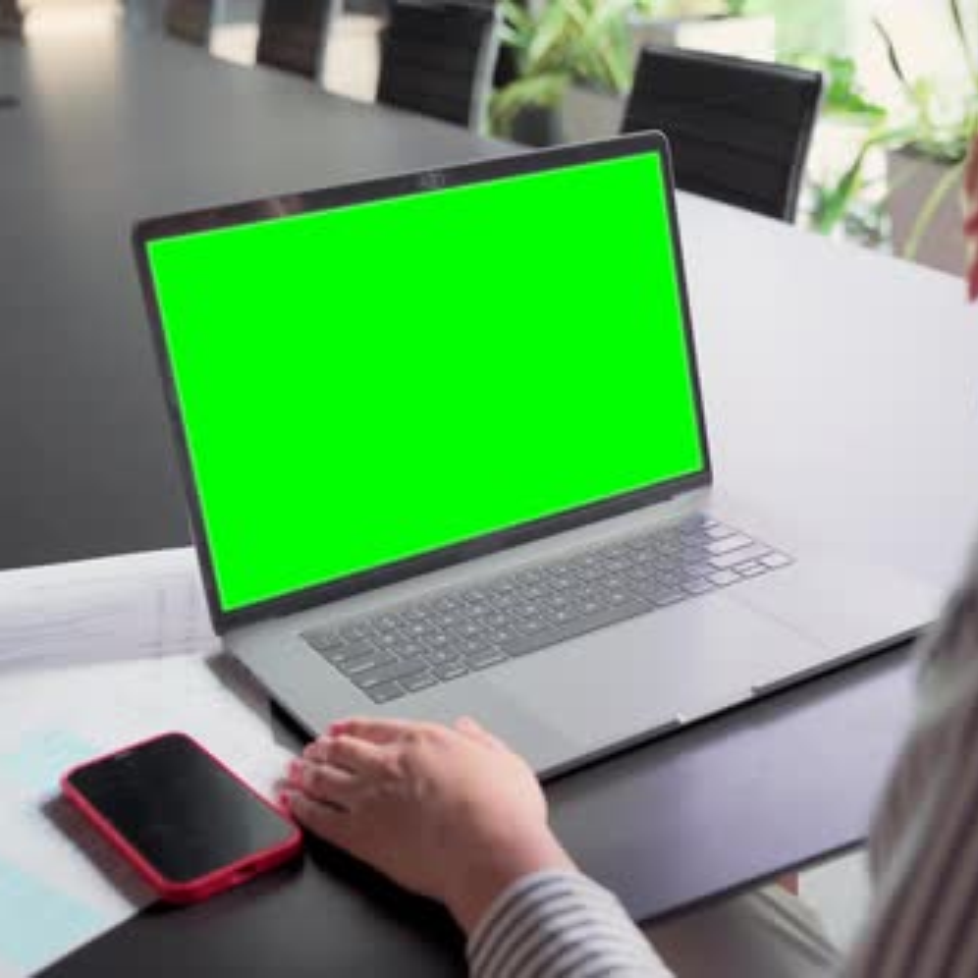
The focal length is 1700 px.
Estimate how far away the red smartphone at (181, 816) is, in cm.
92.2
